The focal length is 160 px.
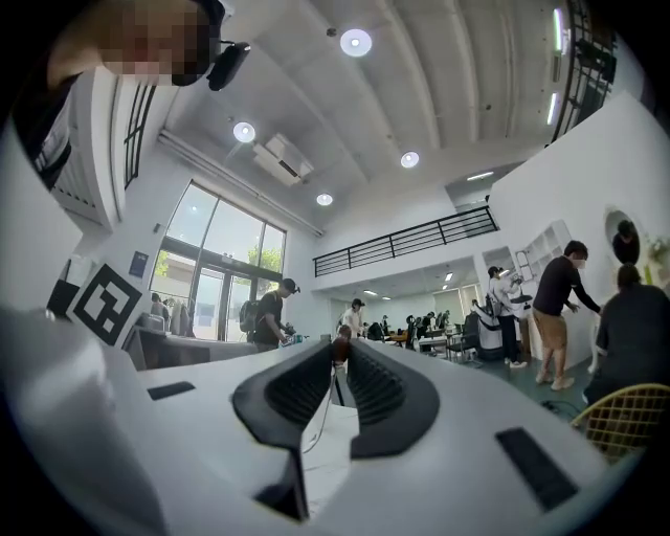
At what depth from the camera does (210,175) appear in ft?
10.617

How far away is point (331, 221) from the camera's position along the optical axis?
245.63 inches

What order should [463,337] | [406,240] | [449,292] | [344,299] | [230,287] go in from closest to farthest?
[463,337], [230,287], [406,240], [449,292], [344,299]

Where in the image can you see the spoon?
[339, 337]

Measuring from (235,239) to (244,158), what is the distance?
2.355m

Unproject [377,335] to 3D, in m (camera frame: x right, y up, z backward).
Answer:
(0.745, -1.367, -2.845)

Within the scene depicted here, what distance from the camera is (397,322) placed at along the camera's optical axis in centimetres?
606.9

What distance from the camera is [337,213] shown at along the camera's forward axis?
6111 mm

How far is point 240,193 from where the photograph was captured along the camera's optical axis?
3969 millimetres

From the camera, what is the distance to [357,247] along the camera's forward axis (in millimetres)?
5220

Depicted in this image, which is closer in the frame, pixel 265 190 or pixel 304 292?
pixel 265 190

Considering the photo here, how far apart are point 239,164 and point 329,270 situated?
14.636ft

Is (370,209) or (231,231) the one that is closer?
(231,231)

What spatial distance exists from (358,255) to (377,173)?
295.7 centimetres

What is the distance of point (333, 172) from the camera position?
484.4 centimetres

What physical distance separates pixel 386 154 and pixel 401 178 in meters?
0.987

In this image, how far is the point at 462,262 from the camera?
344.3cm

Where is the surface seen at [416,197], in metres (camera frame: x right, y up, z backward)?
(2.408, 2.097, -4.416)
